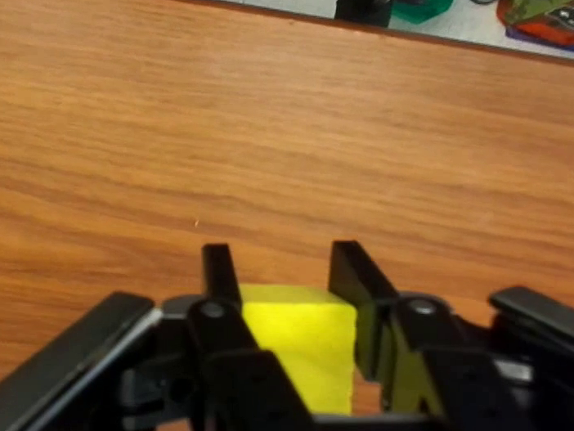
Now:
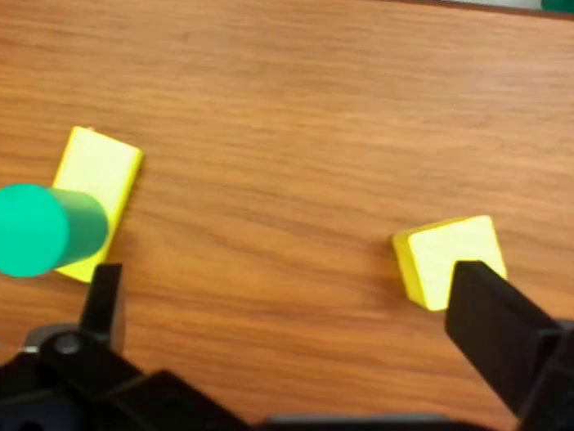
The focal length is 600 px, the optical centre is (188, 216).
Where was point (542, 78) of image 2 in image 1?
[257, 67]
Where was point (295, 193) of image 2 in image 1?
[52, 163]
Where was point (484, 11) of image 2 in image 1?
[211, 7]
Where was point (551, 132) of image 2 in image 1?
[265, 113]
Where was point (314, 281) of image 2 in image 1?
[69, 242]
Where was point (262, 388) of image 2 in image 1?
[24, 338]
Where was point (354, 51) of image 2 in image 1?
[102, 37]
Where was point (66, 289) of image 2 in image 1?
out of view
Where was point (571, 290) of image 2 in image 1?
[281, 246]
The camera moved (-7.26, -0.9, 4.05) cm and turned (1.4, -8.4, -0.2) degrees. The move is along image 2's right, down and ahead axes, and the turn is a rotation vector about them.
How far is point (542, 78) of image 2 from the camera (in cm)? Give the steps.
Same point in image 1: (257, 67)
Lens distortion: small
With the camera's turn undone = (257, 67) rotated by (-1.4, 8.4, 0.2) degrees = (348, 79)
Parallax in x = 348 − 542 = -194 px
Pixels from centre = 348 − 188 = 160 px
Depth = (focal length × move right − pixels from centre × move ahead) ÷ parallax = (600 × (-7.26) − 160 × 4.05) ÷ (-194) = (-4356 − 648) ÷ (-194) = -5004 ÷ (-194) = 25.8 cm
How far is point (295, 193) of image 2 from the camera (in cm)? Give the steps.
Same point in image 1: (52, 163)
Lens distortion: small
With the camera's turn undone = (52, 163) rotated by (-1.4, 8.4, 0.2) degrees = (142, 178)
Parallax in x = 142 − 295 = -153 px
Pixels from centre = 142 − 188 = -46 px
Depth = (focal length × move right − pixels from centre × move ahead) ÷ parallax = (600 × (-7.26) − (-46) × 4.05) ÷ (-153) = (-4356 − (-186.3)) ÷ (-153) = -4169.7 ÷ (-153) = 27.3 cm
